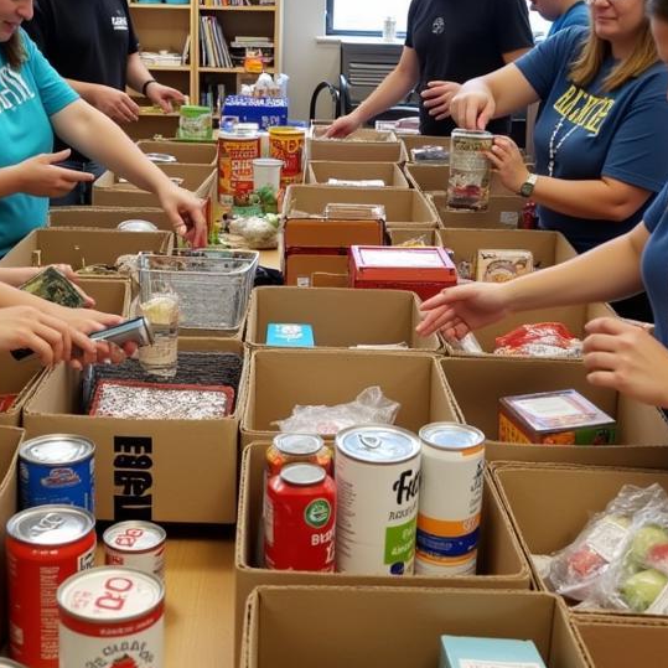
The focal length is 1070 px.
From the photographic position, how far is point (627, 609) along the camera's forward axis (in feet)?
4.04

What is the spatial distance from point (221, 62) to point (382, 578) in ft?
21.7

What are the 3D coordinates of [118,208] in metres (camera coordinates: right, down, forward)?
(-0.55, -0.32, 2.66)

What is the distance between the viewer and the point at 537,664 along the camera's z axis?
1.00m

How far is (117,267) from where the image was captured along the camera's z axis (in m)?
2.23

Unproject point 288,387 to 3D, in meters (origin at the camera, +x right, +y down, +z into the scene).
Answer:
(-0.07, 0.08, 1.70)

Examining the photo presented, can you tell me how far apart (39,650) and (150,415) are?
363mm

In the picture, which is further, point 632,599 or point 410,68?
point 410,68

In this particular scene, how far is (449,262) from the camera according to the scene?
209cm

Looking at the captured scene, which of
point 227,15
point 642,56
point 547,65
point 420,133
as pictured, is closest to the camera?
point 642,56

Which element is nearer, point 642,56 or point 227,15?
point 642,56

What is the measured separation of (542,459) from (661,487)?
0.49 ft

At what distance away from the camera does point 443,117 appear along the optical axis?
3.83 meters

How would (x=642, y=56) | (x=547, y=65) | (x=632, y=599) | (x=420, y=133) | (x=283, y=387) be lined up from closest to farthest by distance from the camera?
(x=632, y=599), (x=283, y=387), (x=642, y=56), (x=547, y=65), (x=420, y=133)

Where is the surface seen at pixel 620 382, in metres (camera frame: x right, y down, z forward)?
(0.34, 0.06, 1.31)

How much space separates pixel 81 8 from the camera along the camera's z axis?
3768 millimetres

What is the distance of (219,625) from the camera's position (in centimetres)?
128

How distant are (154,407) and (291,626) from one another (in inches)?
19.6

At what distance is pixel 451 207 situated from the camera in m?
2.60

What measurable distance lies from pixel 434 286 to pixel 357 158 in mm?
1596

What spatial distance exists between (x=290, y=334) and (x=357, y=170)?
1.57m

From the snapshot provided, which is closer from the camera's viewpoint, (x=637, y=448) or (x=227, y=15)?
(x=637, y=448)

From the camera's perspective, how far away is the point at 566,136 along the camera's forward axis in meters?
2.51
